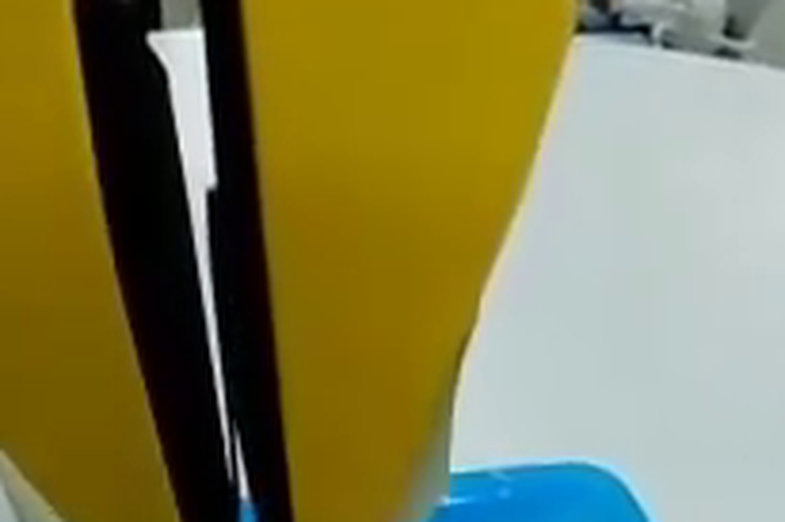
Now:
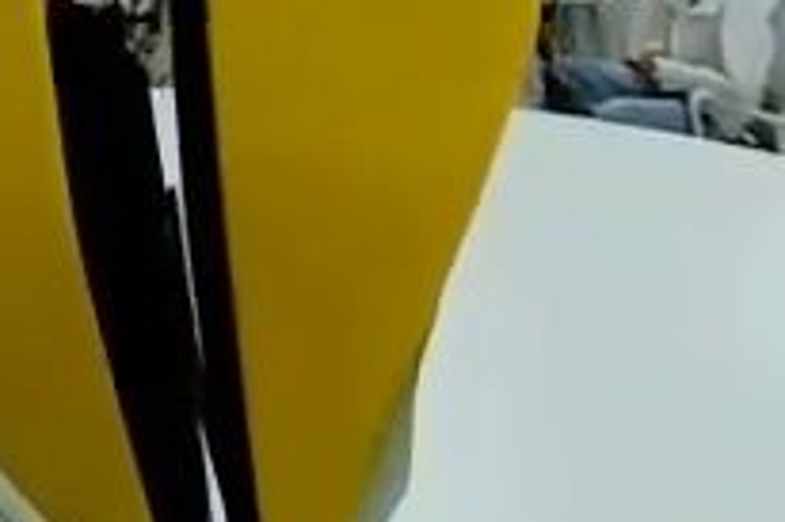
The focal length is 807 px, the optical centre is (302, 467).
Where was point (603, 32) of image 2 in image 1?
out of view
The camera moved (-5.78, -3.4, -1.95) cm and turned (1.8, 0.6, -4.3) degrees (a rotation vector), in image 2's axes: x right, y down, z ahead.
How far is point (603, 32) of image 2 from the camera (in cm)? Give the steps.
In image 1: out of view, so can't triangulate
Depth by eye ≈ 212.1 cm
